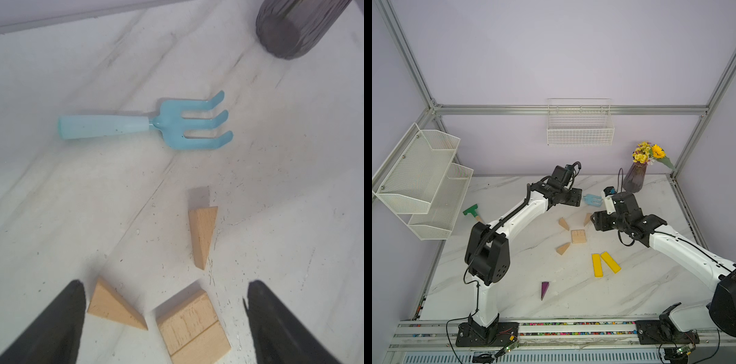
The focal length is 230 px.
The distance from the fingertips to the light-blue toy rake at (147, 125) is 208 mm.
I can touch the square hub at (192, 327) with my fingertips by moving 24 mm to the right, 161 mm down and 78 mm forward.
